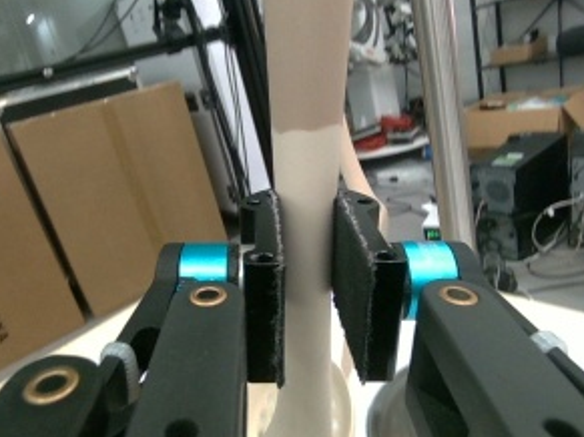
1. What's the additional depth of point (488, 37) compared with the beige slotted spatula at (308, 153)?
279 centimetres.
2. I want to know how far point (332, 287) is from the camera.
11 centimetres.
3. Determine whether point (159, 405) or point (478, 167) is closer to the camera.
Point (159, 405).
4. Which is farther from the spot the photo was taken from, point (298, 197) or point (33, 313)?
Point (33, 313).
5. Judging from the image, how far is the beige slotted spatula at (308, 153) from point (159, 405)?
6 centimetres.
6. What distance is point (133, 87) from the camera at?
204 centimetres.
